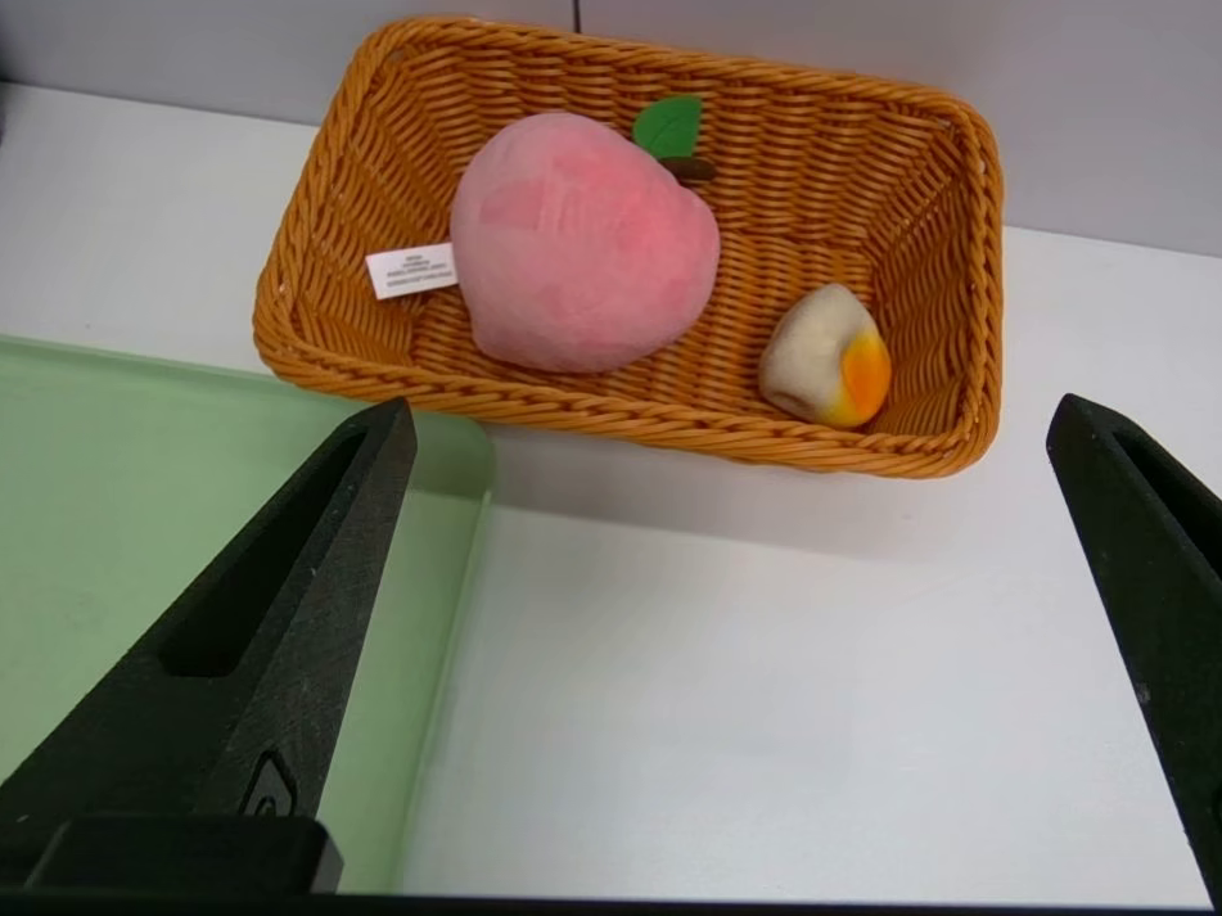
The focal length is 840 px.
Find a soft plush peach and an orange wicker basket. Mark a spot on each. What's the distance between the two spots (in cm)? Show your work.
Soft plush peach: at (584, 237), depth: about 33.7 cm
Orange wicker basket: at (852, 198), depth: about 42.3 cm
Difference in the image plane: about 13.6 cm
Depth difference = 42.3 - 33.7 = 8.6 cm
Distance = sqrt(difference in the image plane^2 + depth difference^2) = sqrt(13.6^2 + 8.6^2) = 16.1 cm
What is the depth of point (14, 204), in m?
0.459
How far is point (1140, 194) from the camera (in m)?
0.439
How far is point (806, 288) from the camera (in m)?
0.434
